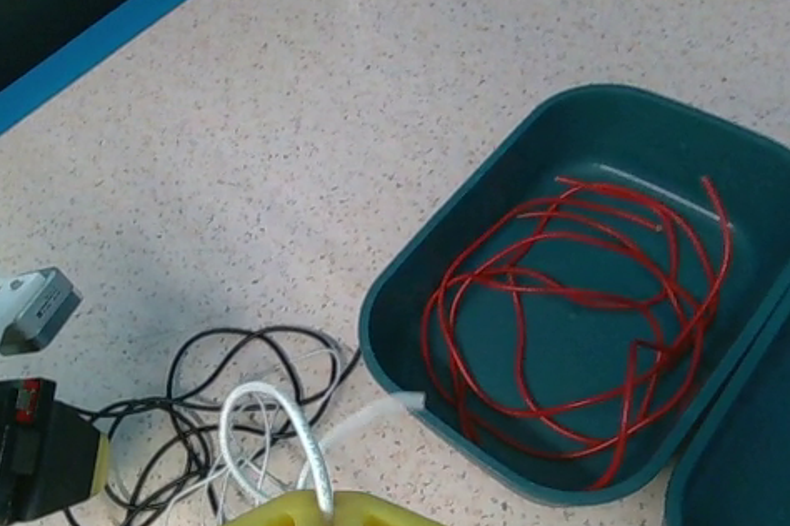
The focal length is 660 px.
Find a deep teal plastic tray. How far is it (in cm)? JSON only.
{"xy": [617, 135], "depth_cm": 41.4}
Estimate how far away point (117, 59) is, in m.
0.613
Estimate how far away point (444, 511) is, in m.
0.352
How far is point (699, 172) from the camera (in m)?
0.395
